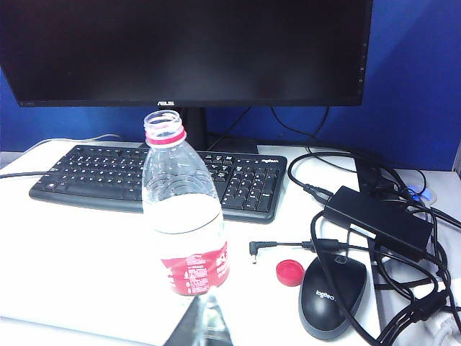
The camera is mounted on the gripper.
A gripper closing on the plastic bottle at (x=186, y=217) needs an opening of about 7cm.
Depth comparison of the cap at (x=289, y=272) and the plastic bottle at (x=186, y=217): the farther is the cap.
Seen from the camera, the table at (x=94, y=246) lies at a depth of 48cm.
